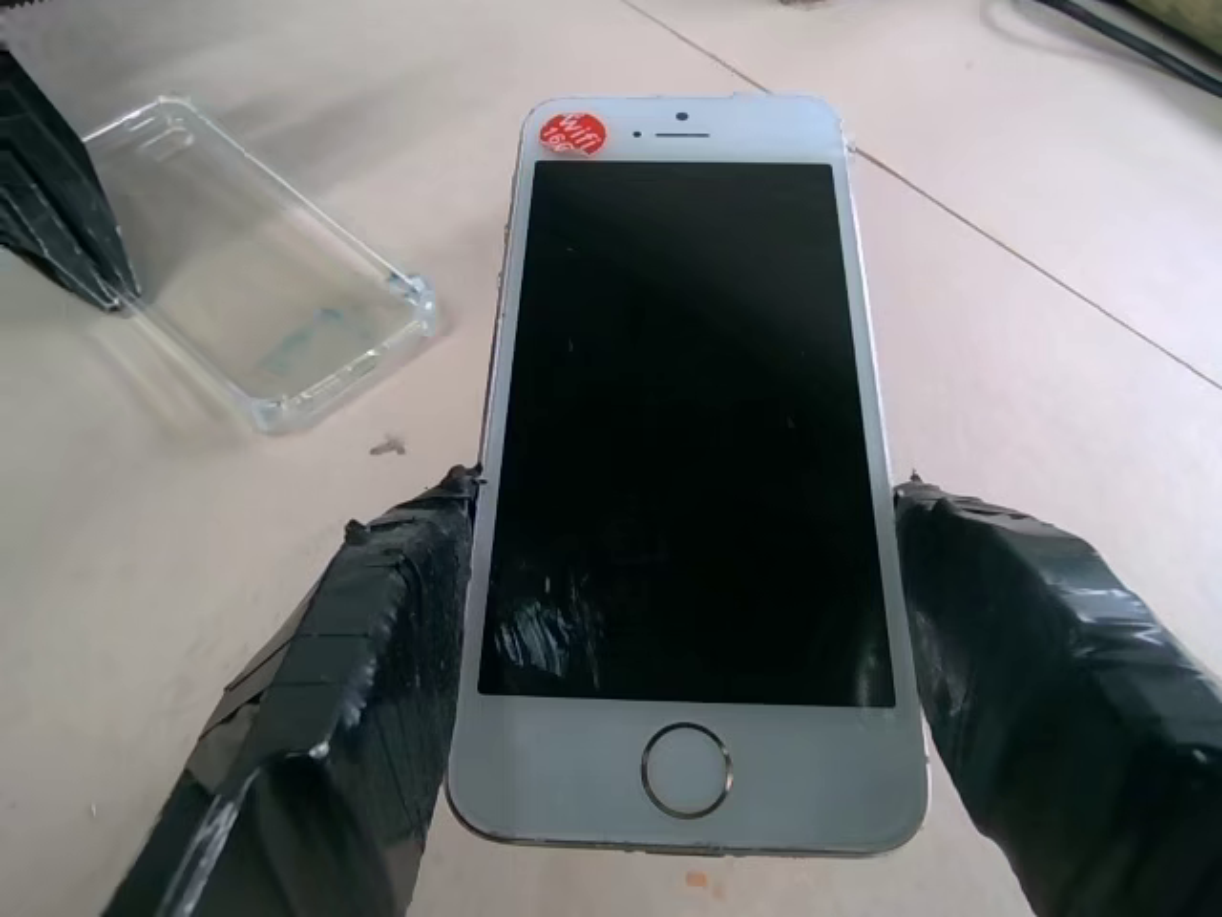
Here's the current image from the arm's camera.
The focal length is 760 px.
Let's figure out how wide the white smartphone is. 2.1 inches
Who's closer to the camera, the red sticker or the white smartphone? The white smartphone
